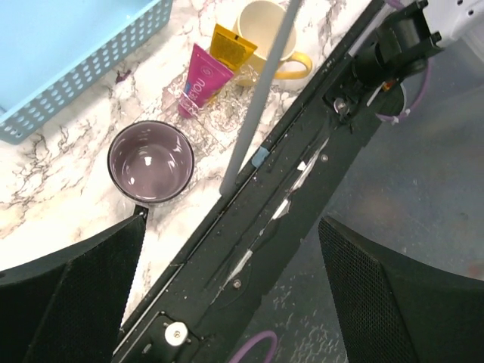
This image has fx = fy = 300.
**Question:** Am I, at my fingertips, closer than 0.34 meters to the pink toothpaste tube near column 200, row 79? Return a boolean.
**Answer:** True

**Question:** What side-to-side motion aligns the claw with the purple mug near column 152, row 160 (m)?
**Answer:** My estimate is 0.114 meters to the left.

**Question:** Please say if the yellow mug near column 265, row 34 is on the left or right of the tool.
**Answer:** It's right for the yellow mug near column 265, row 34.

